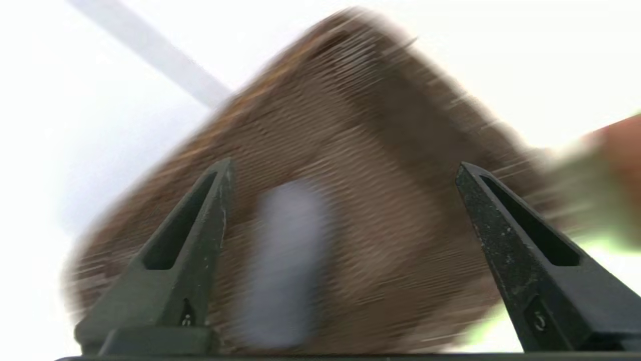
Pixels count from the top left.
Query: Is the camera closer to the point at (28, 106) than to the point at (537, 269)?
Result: No.
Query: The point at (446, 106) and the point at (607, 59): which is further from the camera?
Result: The point at (607, 59).
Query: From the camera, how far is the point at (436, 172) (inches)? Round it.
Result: 9 inches.
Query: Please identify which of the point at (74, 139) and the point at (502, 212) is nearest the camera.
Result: The point at (502, 212).
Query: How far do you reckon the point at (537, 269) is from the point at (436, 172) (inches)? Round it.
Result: 6 inches.
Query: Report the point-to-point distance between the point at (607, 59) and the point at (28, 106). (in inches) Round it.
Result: 19 inches.
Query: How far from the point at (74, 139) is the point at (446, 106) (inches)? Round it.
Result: 12 inches.
